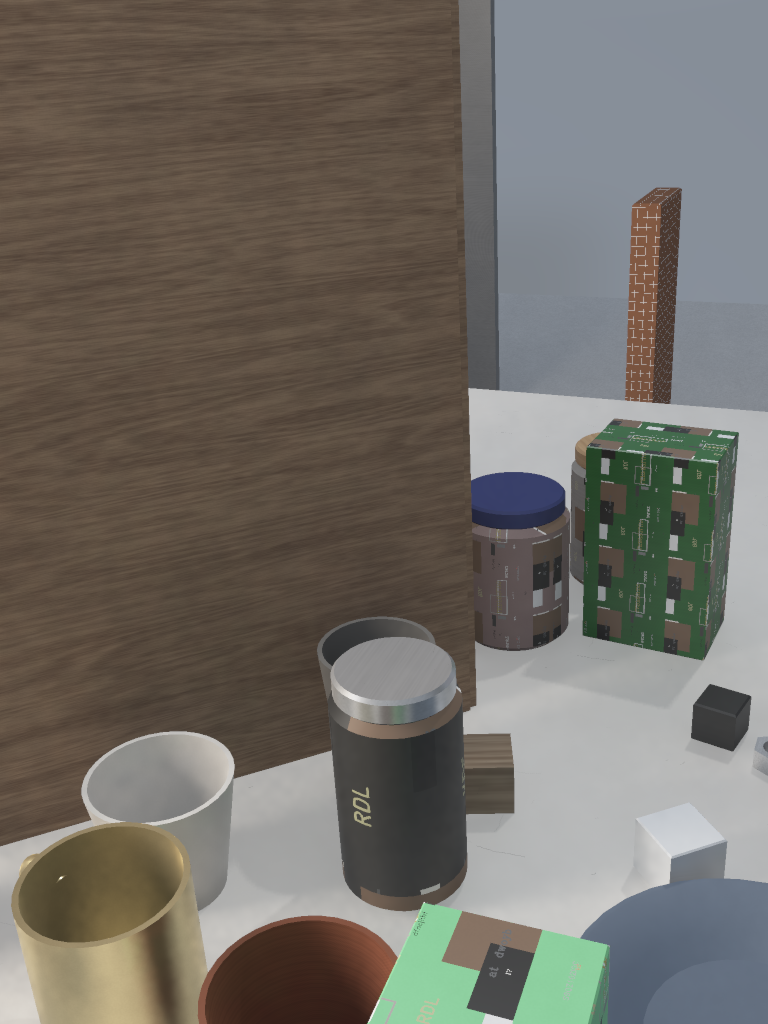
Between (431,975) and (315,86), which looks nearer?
(431,975)

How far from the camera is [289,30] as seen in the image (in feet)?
1.88

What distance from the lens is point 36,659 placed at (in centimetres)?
64.5

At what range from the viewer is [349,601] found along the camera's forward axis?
2.342 ft

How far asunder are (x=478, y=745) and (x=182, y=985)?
259mm

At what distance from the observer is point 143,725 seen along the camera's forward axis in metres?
0.69

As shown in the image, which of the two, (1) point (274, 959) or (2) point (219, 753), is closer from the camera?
(1) point (274, 959)

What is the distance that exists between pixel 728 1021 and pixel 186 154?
513 millimetres

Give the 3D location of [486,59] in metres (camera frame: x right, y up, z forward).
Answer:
(0.301, 1.330, 3.217)

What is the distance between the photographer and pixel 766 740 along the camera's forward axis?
2.339 feet

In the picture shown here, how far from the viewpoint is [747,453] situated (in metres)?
1.20

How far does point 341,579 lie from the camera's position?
2.314 feet

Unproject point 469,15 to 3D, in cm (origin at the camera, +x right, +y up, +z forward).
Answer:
(24.9, 144.6, 318.7)

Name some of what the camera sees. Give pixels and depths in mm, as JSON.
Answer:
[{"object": "jar", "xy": [399, 772], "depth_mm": 566}]

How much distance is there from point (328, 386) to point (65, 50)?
0.23 meters

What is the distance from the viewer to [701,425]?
1292 millimetres

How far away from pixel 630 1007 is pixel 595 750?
0.711ft

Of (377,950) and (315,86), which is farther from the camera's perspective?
(315,86)
